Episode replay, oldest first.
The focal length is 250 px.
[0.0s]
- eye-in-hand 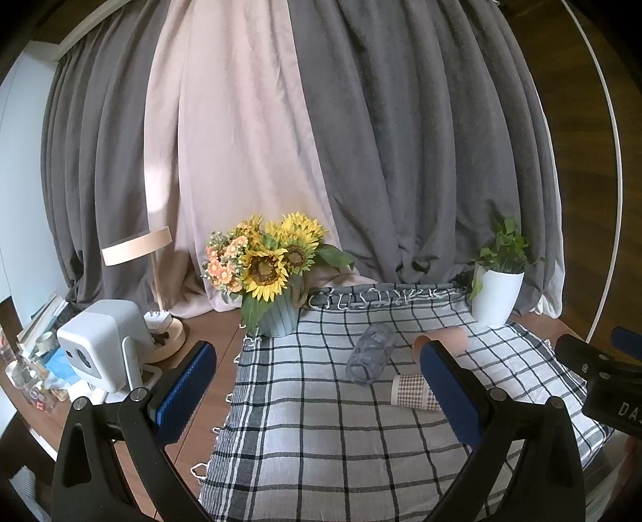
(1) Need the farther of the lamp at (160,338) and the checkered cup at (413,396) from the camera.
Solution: lamp
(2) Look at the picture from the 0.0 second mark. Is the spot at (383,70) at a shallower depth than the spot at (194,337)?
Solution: yes
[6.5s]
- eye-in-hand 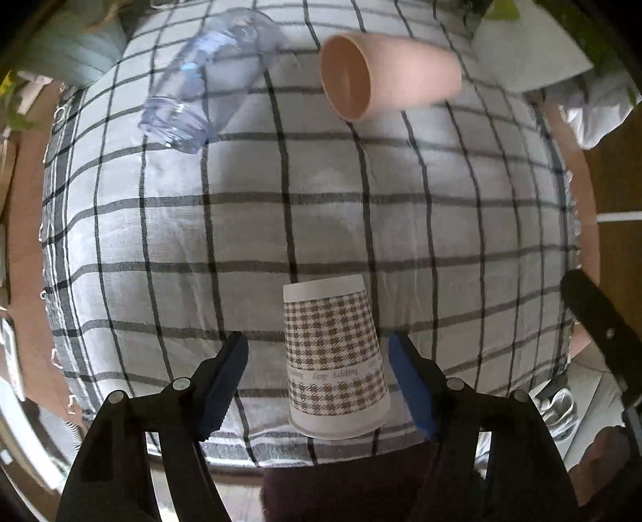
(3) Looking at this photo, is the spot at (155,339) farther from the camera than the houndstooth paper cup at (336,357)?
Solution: yes
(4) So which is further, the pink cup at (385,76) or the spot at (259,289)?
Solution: spot at (259,289)
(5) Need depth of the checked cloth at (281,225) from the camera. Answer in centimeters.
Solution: 18.0
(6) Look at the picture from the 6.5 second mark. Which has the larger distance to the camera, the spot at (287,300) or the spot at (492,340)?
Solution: spot at (492,340)
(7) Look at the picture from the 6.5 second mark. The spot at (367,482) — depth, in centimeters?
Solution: 20.1
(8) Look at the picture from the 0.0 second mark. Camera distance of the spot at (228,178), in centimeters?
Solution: 55.0
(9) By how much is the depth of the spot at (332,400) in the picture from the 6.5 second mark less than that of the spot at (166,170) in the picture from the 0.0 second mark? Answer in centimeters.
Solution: 42.1
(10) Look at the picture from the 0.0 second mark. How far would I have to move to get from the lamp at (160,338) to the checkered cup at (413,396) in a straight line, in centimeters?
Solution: 56.4
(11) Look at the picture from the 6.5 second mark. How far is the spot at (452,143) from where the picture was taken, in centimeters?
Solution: 18.7
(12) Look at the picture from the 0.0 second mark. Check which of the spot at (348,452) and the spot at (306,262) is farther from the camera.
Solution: spot at (306,262)
